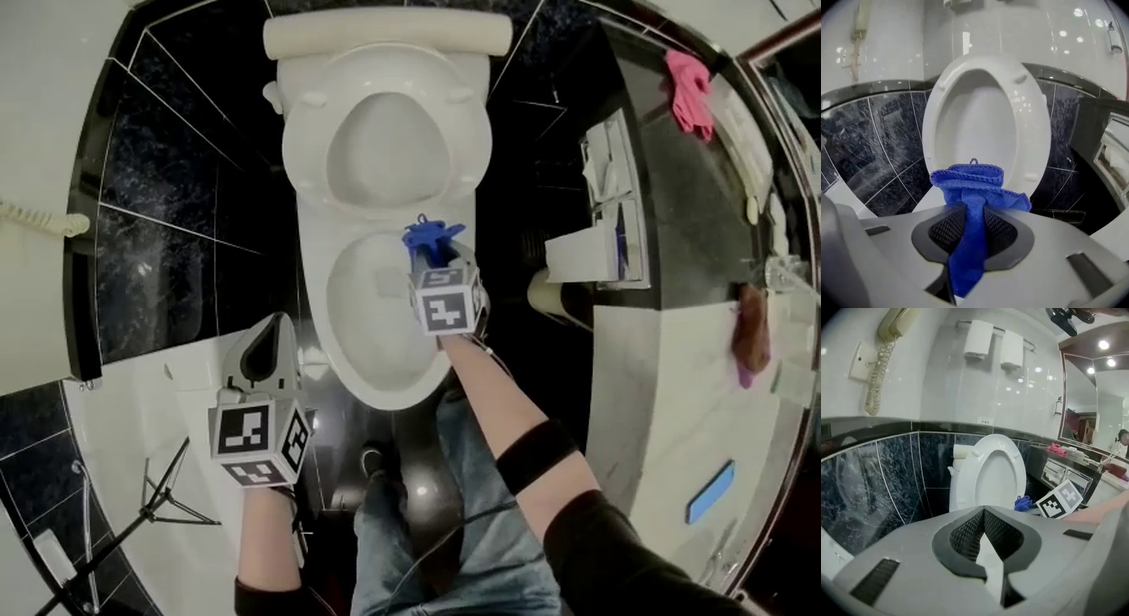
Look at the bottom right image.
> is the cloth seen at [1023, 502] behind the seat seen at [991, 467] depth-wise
no
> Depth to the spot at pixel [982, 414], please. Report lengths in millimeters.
522 mm
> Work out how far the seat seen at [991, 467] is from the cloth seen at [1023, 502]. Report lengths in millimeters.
205 mm
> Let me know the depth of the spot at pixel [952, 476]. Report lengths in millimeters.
488 mm
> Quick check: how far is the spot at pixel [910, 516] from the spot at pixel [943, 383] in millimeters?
739 mm
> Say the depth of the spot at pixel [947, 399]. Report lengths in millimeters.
458 mm
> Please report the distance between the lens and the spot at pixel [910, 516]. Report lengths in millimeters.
382 mm
